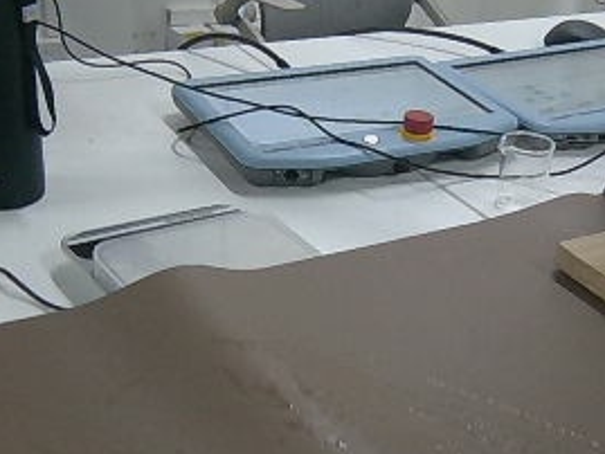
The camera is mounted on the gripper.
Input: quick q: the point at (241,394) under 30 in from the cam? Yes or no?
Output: Yes
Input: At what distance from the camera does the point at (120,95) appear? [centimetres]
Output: About 92.9 cm
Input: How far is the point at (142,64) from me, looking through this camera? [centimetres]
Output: About 96.0 cm
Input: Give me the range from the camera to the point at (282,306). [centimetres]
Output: About 48.1 cm
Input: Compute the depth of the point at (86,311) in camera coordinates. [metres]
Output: About 0.476 m
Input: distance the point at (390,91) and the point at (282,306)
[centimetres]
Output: About 49.8 cm
